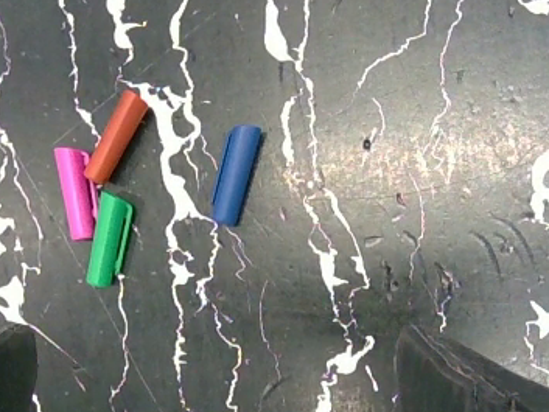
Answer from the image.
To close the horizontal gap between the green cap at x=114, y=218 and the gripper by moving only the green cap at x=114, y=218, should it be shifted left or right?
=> right
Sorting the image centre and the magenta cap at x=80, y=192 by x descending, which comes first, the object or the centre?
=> the centre
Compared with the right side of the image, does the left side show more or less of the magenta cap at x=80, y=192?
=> more
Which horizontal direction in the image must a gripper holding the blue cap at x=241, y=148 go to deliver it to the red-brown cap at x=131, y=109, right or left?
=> left
